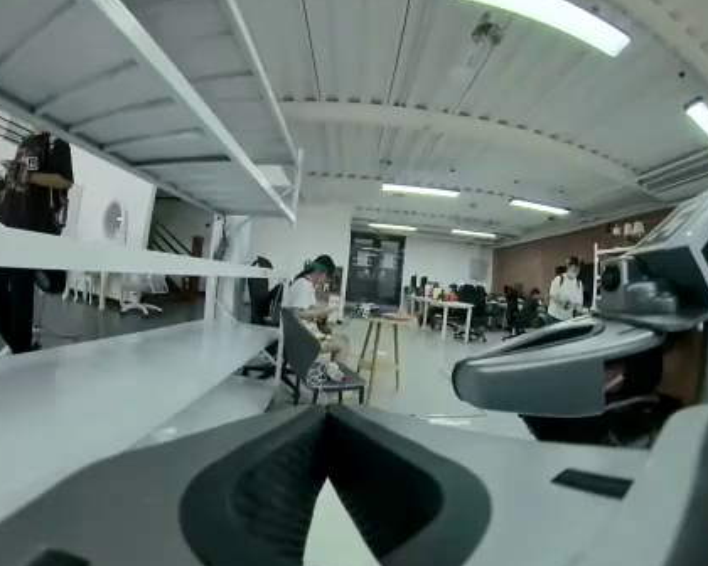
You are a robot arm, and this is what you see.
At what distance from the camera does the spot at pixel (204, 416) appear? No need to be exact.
about 4 feet
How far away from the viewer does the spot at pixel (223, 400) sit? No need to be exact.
about 5 feet
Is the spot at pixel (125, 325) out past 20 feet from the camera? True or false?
false
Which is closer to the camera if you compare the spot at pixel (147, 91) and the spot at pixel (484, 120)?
the spot at pixel (147, 91)
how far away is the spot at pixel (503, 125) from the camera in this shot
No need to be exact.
about 8 feet
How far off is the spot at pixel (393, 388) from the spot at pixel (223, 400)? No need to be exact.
about 5 feet
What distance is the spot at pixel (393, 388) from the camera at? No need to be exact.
about 8 feet
